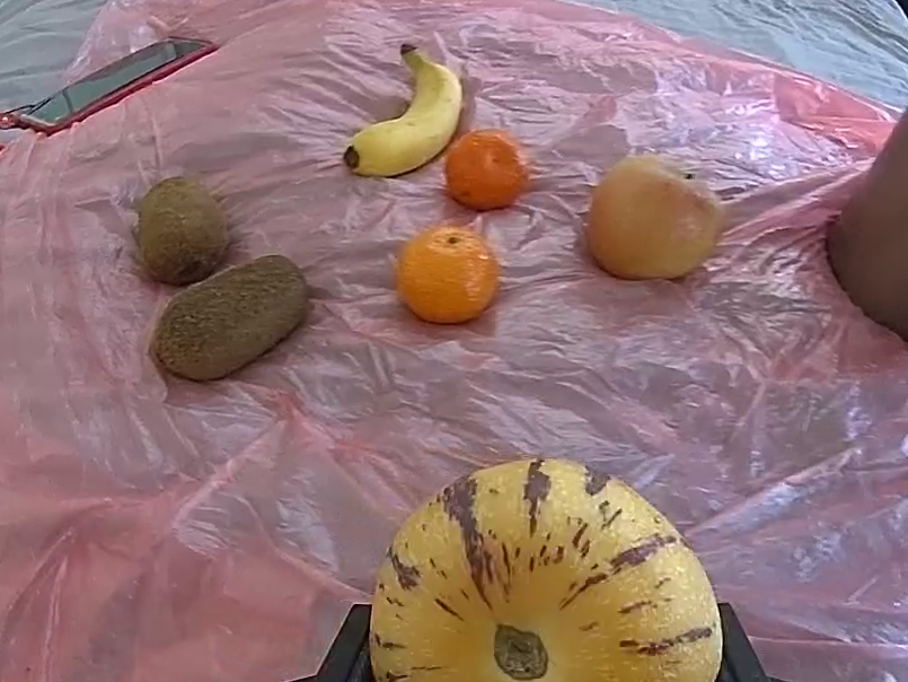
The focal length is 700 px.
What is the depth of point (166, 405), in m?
0.248
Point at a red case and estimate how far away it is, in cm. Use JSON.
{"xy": [109, 85], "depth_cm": 40.3}
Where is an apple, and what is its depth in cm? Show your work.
Position in the image: (653, 217)
Edges: (594, 186), (705, 260)
Size in pixels = √((705 − 594)² + (260 − 186)²) = 133 px
Actual size ≈ 6.7 cm
Depth = focal length × actual size / size in pixels = 700 × 6.7 / 133 = 35.3 cm
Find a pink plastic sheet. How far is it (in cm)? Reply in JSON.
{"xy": [814, 495], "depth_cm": 27.1}
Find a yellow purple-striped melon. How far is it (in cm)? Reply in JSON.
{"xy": [549, 636], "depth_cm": 9.1}
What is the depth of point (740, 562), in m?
0.246
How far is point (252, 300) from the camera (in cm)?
27.2
